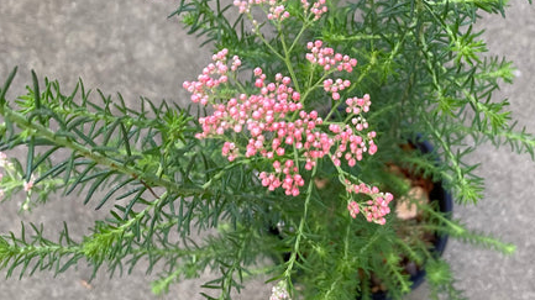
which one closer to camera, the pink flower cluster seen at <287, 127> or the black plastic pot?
the pink flower cluster
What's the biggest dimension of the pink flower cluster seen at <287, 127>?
11.6 cm
